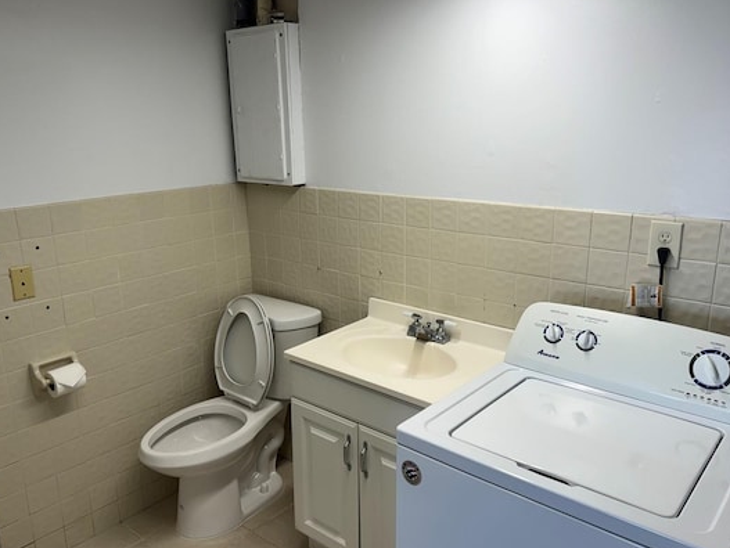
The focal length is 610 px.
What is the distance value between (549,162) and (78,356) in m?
1.74

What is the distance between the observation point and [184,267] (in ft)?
8.06

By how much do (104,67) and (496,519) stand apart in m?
1.90

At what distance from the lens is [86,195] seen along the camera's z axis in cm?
212

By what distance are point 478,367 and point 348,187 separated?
2.80 feet

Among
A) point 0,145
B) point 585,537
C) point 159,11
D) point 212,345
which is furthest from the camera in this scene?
point 212,345

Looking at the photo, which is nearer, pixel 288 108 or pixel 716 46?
pixel 716 46

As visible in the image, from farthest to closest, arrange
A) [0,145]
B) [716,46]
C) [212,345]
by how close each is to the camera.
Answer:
[212,345] > [0,145] > [716,46]

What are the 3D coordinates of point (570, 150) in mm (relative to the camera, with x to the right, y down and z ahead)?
(586, -354, 1732)

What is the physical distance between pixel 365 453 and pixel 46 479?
46.3 inches

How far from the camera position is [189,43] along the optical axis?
7.64 ft

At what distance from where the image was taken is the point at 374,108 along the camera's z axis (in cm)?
214

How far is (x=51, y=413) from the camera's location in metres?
2.12

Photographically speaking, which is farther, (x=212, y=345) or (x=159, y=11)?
(x=212, y=345)

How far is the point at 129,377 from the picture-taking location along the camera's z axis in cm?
234

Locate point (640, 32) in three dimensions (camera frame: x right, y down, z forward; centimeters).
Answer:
(71, -62, 156)

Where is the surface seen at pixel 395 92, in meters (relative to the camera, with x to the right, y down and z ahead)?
(0.10, -0.62, 2.07)

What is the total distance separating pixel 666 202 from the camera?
5.25 feet

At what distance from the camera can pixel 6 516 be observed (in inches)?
80.3

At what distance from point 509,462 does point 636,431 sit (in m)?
0.33

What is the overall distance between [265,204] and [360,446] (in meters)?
1.17

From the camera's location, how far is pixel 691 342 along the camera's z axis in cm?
145

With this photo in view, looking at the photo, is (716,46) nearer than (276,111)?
Yes
